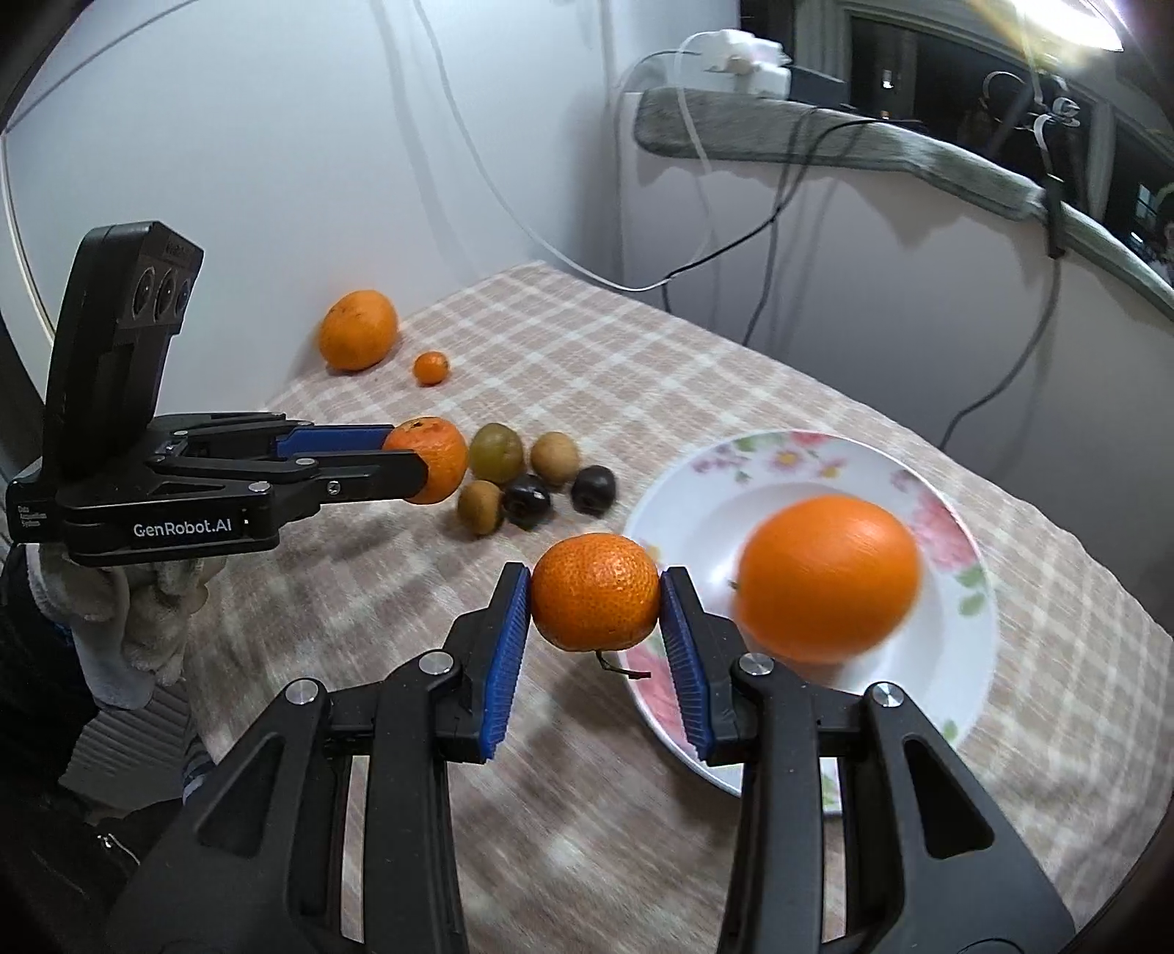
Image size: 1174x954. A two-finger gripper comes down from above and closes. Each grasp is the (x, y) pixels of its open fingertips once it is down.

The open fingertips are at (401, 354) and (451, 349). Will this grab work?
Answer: No

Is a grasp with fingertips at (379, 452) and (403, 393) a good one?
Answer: No

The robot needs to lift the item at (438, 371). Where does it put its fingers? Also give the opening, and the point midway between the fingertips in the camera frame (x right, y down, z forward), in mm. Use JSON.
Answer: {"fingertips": [[398, 374], [466, 371]], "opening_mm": 58, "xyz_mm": [-120, -68, 322]}

